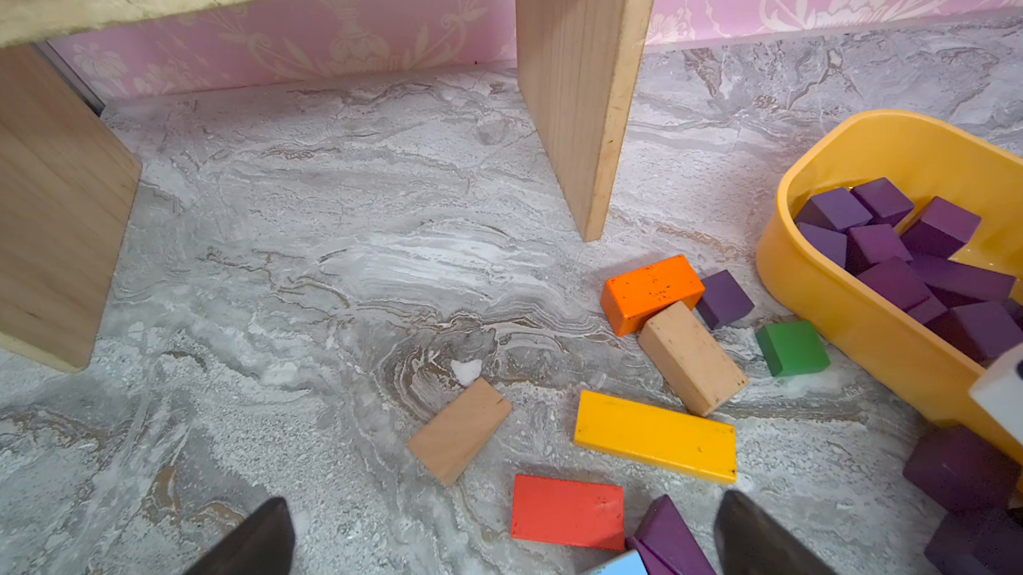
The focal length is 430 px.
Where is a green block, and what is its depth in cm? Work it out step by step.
Location: (789, 341)
Endpoints: (766, 360), (819, 337)
Span in the image = √((819 − 766)² + (360 − 337)²) = 58 px
True span ≈ 3.6 cm
Distance = focal length × true span / span in the image = 430 × 3.6 / 58 = 26.7 cm
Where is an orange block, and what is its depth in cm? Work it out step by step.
Location: (644, 290)
Endpoints: (641, 268), (659, 311)
Span in the image = √((659 − 641)² + (311 − 268)²) = 47 px
True span ≈ 3.0 cm
Distance = focal length × true span / span in the image = 430 × 3.0 / 47 = 27.4 cm
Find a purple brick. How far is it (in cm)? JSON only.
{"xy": [939, 232], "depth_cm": 29.5}
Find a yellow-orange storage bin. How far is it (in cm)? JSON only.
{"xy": [926, 152], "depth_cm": 30.8}
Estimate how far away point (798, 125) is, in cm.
39.7
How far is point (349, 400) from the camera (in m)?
0.286
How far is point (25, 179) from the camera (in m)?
0.290
